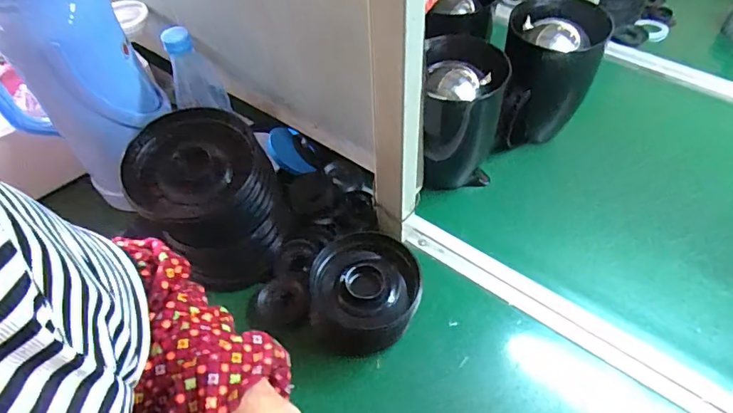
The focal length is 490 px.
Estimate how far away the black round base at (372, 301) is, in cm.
57.1
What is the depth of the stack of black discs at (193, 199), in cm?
58.0
